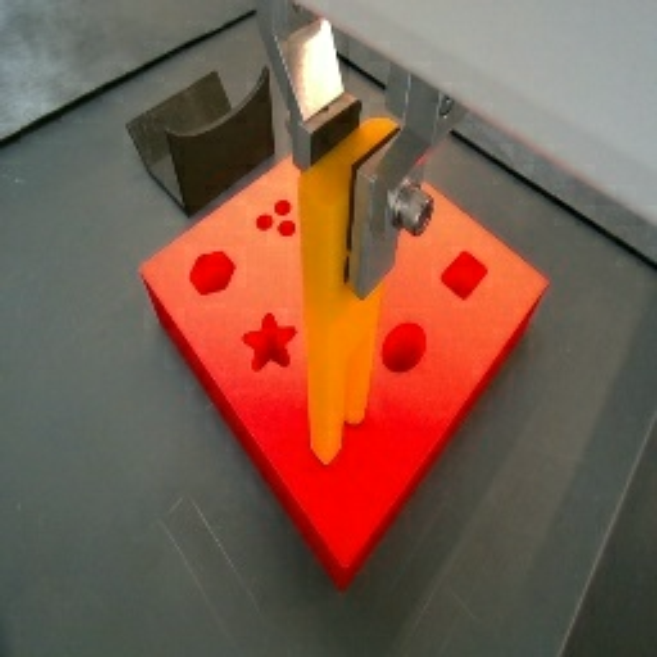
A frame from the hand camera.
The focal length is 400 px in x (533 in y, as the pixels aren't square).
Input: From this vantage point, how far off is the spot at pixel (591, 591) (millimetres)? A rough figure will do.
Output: 254
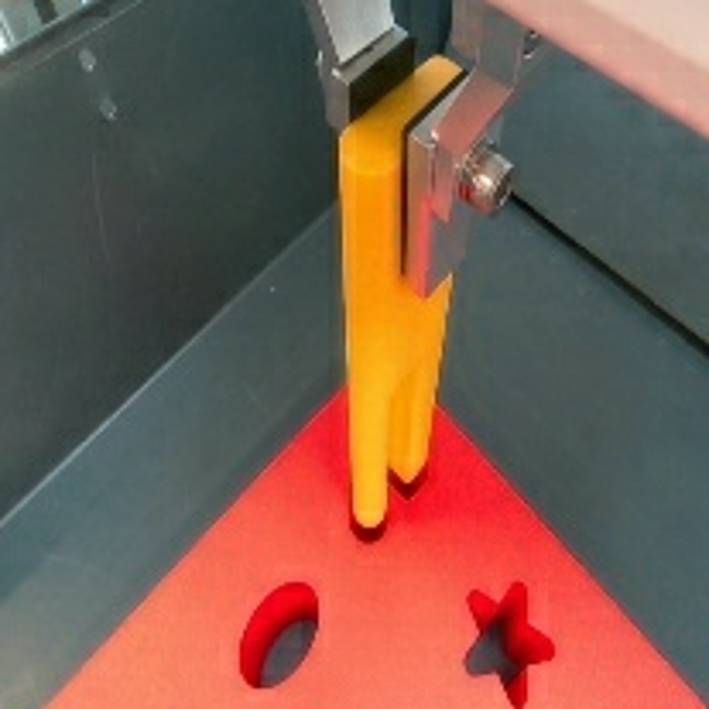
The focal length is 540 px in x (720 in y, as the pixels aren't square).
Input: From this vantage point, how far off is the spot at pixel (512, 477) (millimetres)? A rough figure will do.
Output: 302
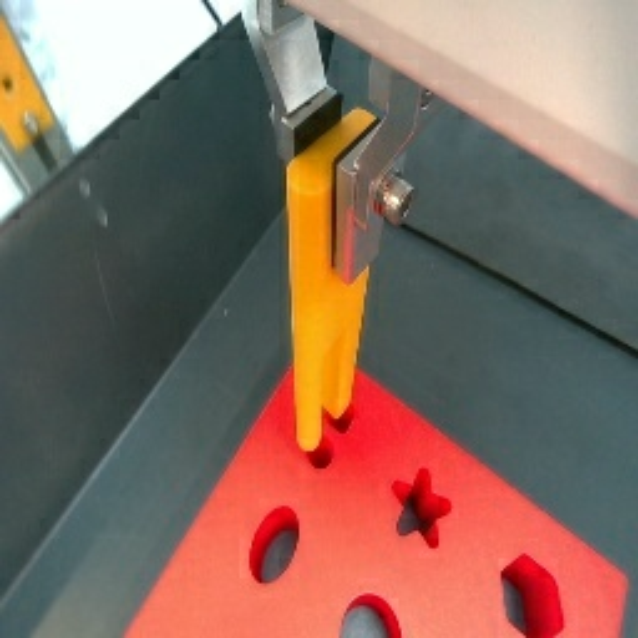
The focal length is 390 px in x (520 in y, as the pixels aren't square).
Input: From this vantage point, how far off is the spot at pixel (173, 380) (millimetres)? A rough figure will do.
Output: 348
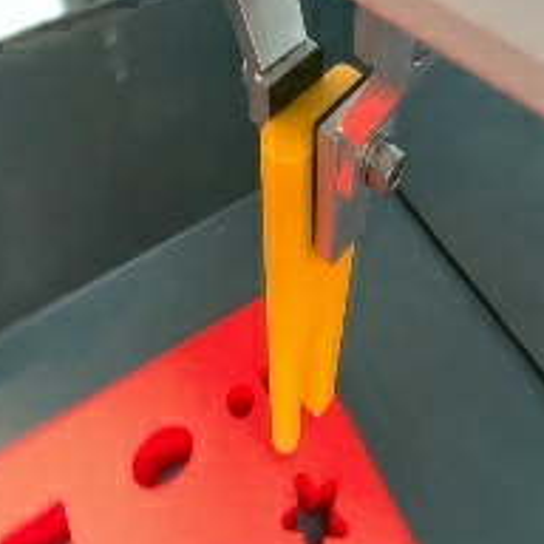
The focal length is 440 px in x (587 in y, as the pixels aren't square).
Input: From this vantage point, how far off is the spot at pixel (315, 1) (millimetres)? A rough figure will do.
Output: 379
